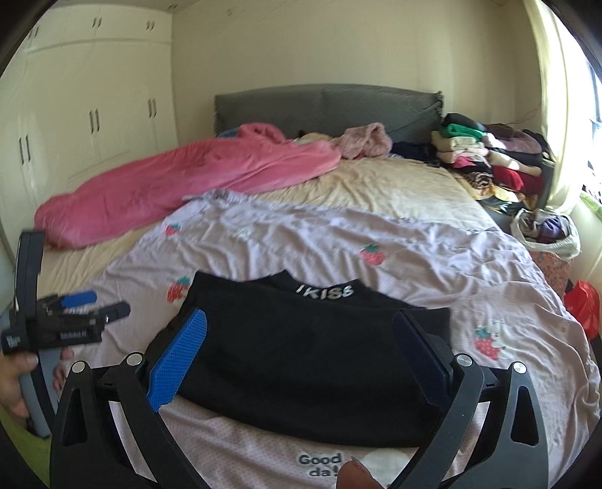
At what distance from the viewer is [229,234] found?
0.56m

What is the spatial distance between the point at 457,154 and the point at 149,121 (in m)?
2.96

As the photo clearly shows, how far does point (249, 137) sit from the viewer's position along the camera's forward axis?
126.0 cm

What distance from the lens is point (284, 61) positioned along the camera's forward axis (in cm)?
173.9

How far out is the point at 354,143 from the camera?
4.783ft

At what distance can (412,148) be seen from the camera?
1.56 m

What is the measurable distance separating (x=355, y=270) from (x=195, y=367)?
1.091 feet

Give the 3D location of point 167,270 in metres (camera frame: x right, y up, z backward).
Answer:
(-0.292, -0.052, -0.453)

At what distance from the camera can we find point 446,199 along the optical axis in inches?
32.32

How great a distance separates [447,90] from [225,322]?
2515 mm

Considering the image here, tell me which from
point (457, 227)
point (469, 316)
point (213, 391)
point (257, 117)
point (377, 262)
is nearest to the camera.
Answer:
point (213, 391)

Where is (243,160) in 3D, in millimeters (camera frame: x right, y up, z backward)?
(-235, 371, -916)

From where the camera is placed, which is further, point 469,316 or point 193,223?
point 193,223

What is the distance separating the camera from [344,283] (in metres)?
0.39

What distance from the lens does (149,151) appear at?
205.5 cm

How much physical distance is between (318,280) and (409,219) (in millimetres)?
429

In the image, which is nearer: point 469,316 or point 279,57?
point 469,316

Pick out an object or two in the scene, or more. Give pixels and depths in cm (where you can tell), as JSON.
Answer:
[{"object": "grey headboard", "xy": [324, 104], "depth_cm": 174.2}, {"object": "white bag", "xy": [549, 233]}, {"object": "cream bed", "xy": [395, 188], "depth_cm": 91.8}, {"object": "red bag", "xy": [583, 307]}, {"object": "dusty-pink fuzzy garment", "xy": [363, 141], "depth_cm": 147.1}]
